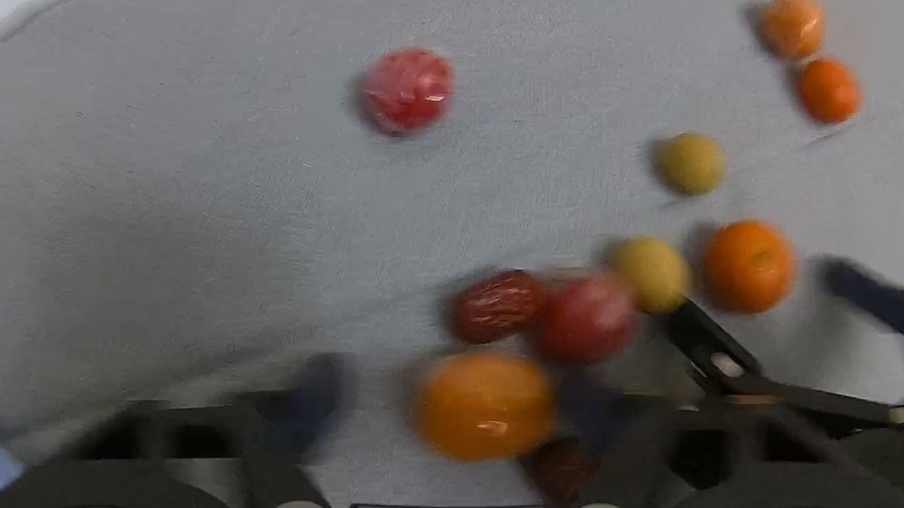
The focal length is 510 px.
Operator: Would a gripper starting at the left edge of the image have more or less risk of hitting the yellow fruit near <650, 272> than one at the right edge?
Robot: less
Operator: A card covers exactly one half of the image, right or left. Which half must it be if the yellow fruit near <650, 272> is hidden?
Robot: right
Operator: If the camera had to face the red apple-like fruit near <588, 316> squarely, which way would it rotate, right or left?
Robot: right
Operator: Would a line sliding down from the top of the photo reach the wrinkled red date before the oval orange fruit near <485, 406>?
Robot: yes
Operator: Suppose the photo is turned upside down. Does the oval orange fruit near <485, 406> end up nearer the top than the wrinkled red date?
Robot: yes
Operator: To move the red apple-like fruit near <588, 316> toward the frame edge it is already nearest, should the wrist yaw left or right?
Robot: left
